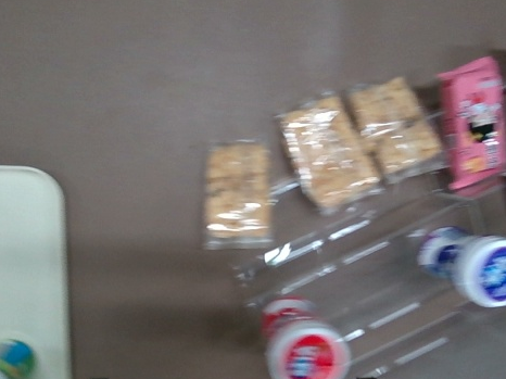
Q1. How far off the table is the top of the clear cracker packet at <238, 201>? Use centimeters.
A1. 5.7

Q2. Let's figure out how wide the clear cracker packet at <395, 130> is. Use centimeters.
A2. 6.8

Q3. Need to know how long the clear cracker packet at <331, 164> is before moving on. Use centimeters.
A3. 11.0

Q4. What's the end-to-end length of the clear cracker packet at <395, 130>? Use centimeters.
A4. 10.1

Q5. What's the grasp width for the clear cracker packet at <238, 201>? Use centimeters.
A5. 6.1

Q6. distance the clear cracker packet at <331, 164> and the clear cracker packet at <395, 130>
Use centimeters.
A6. 7.4

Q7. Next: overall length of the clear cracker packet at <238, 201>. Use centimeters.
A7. 11.0

